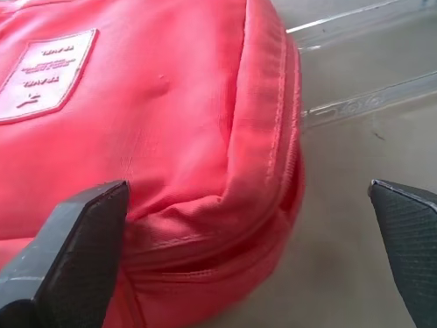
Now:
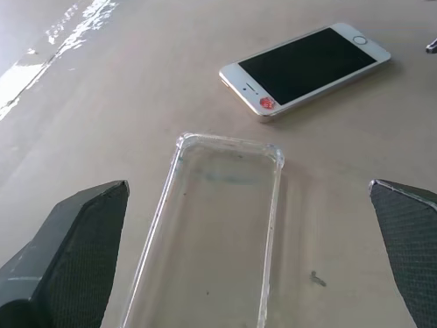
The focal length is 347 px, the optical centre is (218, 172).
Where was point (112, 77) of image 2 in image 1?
out of view
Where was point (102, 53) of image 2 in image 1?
out of view
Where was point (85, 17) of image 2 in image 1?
out of view
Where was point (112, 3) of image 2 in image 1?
out of view
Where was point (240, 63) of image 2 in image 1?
out of view
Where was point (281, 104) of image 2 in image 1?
out of view
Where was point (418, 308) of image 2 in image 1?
on the gripper
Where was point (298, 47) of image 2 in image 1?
out of view
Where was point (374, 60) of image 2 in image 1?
out of view
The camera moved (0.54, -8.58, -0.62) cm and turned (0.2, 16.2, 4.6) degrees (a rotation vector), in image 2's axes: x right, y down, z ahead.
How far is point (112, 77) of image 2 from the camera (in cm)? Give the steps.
Same point in image 1: out of view, so can't triangulate
Depth by eye ≈ 24.5 cm
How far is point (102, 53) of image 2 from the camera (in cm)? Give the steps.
Same point in image 1: out of view, so can't triangulate
Depth by eye ≈ 26.0 cm
